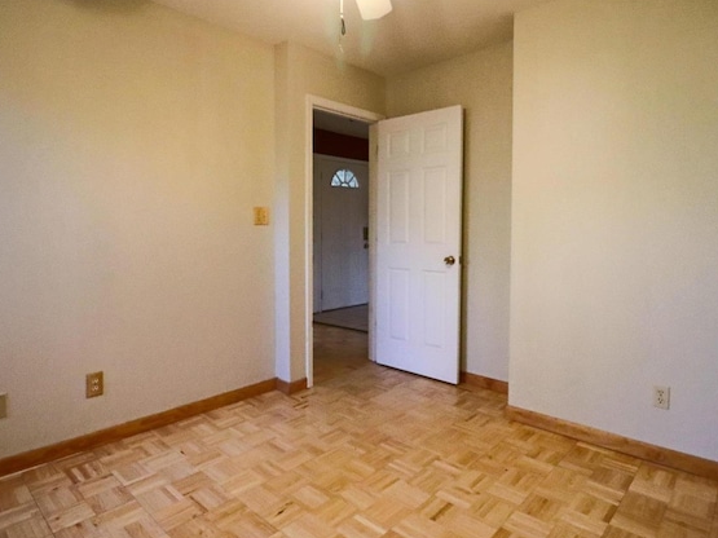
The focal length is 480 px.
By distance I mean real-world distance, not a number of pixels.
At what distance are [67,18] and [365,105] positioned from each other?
2.02m

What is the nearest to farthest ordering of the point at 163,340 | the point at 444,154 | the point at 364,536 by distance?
1. the point at 364,536
2. the point at 163,340
3. the point at 444,154

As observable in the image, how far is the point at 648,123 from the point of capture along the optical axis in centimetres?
228

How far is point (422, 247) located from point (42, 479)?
2.60 metres

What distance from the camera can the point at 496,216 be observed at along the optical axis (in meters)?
3.25

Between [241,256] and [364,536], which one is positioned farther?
[241,256]

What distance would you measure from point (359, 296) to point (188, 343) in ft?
13.0

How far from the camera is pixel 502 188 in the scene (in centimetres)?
320

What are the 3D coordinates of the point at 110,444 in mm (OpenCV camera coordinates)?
(-1288, 908, 2414)

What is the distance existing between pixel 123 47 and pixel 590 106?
2.40 meters

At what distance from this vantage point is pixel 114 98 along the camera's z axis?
93.9 inches

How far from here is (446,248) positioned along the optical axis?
3.36 metres

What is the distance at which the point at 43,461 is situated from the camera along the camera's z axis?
7.18 ft

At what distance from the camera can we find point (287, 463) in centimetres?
225

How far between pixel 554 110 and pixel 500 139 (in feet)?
2.11

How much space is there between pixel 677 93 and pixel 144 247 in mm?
2707

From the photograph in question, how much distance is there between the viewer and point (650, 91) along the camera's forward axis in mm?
2274

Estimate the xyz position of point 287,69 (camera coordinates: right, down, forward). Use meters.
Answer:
(-0.46, -1.29, 3.07)

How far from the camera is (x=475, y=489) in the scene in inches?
80.6

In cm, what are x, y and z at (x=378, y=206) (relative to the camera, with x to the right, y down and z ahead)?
(15, -49, 376)

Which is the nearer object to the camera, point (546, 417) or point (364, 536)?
point (364, 536)

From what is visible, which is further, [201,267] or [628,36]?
[201,267]

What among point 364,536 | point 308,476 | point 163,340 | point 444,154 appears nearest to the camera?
point 364,536
